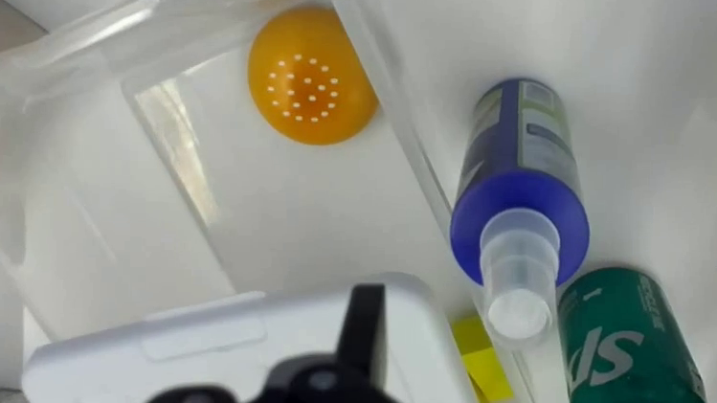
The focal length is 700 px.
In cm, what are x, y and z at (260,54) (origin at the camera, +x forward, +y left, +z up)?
(36.1, 4.8, 7.3)

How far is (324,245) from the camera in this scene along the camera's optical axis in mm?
424

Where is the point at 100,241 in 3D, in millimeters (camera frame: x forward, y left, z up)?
(455, 157, -25)

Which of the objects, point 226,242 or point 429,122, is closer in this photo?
point 429,122

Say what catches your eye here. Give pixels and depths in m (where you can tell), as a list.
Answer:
- translucent cap (521,272): 0.211 m
- green soda can (633,353): 0.313 m
- clear plastic bin (282,209)
- blue spray bottle (518,162): 0.251 m

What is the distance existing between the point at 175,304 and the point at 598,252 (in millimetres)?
266

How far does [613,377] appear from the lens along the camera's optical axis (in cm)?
30.6

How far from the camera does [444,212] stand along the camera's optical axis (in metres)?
0.28

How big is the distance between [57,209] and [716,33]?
387mm

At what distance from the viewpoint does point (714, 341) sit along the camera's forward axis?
399 mm

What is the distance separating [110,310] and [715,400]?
0.39m

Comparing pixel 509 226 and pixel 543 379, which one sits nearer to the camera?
pixel 509 226

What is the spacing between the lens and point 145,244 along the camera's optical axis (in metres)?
0.45

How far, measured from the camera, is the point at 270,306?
0.983 ft

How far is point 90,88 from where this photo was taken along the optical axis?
1.354 ft

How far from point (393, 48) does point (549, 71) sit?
0.08 meters

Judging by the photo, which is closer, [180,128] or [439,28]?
[439,28]

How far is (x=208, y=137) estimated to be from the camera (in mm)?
410
